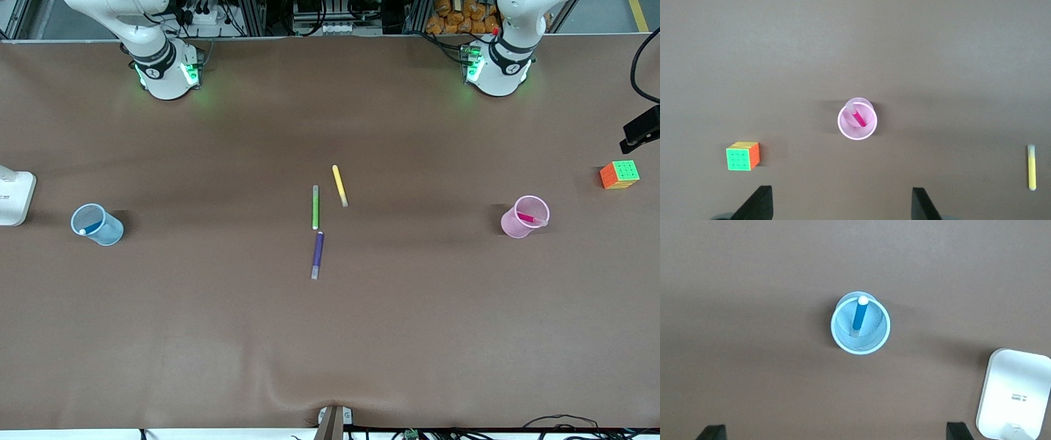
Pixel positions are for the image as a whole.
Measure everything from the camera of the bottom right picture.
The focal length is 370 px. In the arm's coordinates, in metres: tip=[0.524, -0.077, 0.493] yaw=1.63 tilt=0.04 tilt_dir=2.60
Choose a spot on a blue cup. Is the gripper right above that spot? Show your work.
Blue cup: at (878, 340)
Going straight down, the gripper lands at: (846, 307)
Error right in the image ~ 0.048 m
Error up in the image ~ -0.046 m
Image right, in the arm's axes = (cos(yaw), sin(yaw)) = (cos(1.63), sin(1.63)) = (-0.059, 0.998)
Image up, in the arm's axes = (-sin(yaw), cos(yaw)) = (-0.998, -0.059)
Move = error right * image right + error up * image up = 0.048 * (-0.059, 0.998) + (-0.046) * (-0.998, -0.059) = (0.043, 0.051) m
New position = tip + move = (0.524, -0.077) + (0.043, 0.051) = (0.567, -0.026) m
Distance to move = sqrt(0.043**2 + 0.051**2) = 0.067 m
Lined up (within 0.02 m)? 0.067 >= 0.02, so no
